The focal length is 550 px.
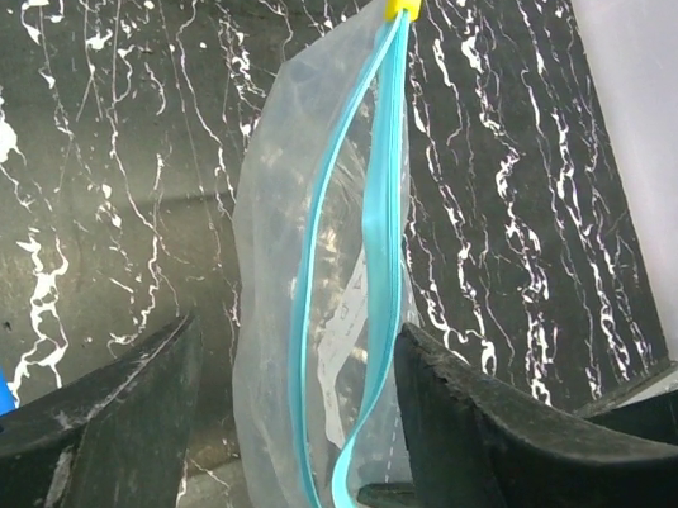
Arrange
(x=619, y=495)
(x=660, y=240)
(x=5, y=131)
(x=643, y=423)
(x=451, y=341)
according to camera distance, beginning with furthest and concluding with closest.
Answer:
(x=660, y=240) > (x=451, y=341) > (x=5, y=131) > (x=643, y=423) > (x=619, y=495)

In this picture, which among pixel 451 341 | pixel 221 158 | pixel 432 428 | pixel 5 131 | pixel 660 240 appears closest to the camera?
pixel 432 428

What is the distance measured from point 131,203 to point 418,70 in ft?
1.09

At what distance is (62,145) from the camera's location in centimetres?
35.3

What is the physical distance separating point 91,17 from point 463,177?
37.1 centimetres

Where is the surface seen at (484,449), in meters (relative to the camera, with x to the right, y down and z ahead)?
(0.019, 0.026, 0.074)

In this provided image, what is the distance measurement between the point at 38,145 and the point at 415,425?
0.33 m

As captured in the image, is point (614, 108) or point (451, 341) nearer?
point (451, 341)

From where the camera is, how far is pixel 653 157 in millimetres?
757

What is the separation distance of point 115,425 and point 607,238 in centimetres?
72.8

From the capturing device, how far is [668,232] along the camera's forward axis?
75.5cm

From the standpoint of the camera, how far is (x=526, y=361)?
22.88 inches

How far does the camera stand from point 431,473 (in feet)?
0.34

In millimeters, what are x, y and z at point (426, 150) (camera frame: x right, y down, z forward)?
(85, -102, 549)

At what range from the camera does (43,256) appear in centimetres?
33.5

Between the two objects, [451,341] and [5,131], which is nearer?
[5,131]

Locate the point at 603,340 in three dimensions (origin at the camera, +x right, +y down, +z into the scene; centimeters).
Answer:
(31.2, 10.2, 66.6)

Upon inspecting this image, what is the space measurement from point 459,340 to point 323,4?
0.34 m

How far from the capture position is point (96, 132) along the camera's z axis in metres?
0.37

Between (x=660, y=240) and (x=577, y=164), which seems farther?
(x=660, y=240)

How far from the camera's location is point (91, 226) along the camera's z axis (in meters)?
0.35

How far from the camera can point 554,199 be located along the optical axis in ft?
2.16

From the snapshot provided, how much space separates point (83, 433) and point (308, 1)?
1.628 ft
